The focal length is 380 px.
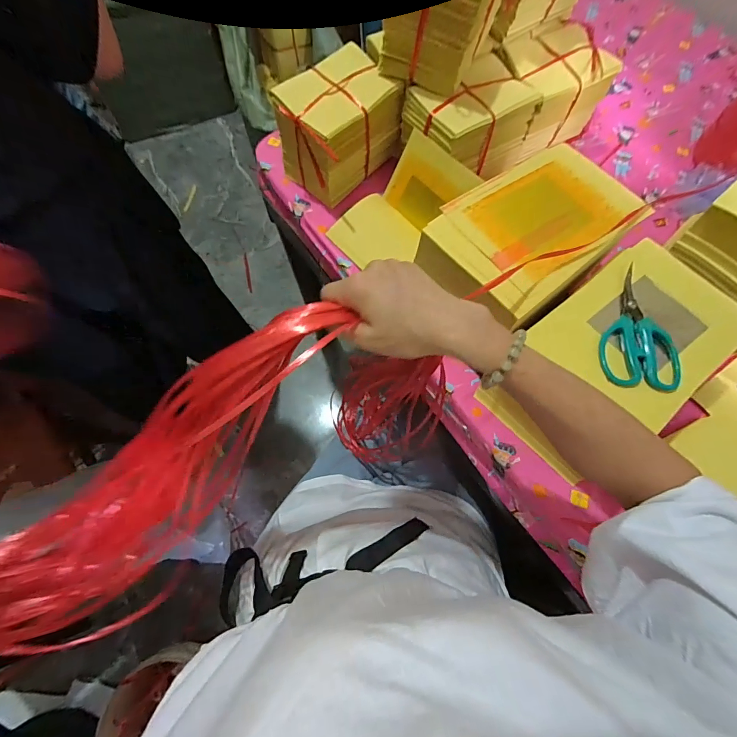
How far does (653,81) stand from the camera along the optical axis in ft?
2.501

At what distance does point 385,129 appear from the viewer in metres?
0.592

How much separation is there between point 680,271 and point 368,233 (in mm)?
401

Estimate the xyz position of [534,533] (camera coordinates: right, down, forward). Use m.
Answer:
(0.215, 0.214, 0.488)

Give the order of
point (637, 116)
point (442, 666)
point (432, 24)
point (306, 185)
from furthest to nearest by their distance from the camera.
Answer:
point (637, 116) → point (306, 185) → point (432, 24) → point (442, 666)

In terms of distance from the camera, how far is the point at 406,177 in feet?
1.941

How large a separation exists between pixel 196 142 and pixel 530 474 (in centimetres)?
189.1

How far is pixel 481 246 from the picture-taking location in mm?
442

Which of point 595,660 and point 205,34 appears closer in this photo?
point 595,660

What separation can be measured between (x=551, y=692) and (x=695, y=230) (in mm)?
515

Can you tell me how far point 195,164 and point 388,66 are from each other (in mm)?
1410

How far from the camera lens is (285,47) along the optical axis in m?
1.093

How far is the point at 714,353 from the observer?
16.39 inches

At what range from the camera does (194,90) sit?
158.9 centimetres

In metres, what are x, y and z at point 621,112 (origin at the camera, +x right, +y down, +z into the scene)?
(0.490, -0.496, 0.729)

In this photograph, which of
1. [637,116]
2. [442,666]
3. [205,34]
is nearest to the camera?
[442,666]

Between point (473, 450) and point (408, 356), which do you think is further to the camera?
point (473, 450)

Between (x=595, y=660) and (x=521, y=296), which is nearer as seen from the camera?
(x=595, y=660)

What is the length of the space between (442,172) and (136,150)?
5.520 ft

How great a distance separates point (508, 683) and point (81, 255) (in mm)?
664

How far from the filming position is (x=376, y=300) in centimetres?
28.7

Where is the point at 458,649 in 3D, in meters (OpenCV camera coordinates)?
(0.052, 0.163, 0.218)

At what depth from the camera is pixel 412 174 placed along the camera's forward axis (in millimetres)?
584
